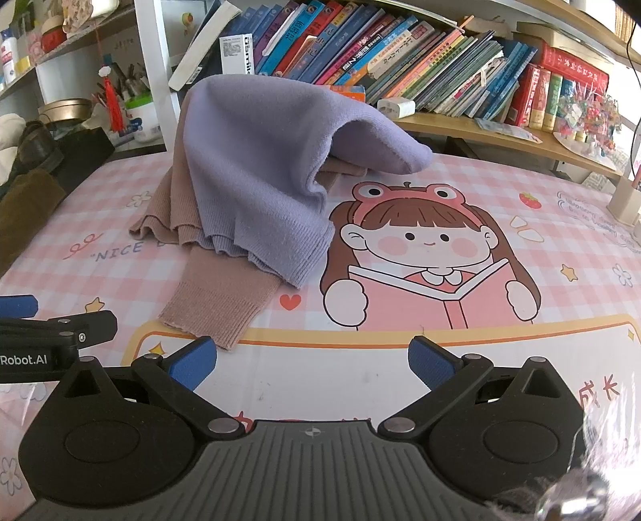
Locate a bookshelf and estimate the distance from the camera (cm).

(441, 64), 38.6 cm

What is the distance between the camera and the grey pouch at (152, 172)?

no grey pouch in this image

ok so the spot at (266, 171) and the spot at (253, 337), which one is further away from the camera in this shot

the spot at (266, 171)

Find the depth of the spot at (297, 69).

42.4 cm

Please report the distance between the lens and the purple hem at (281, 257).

23.3 cm

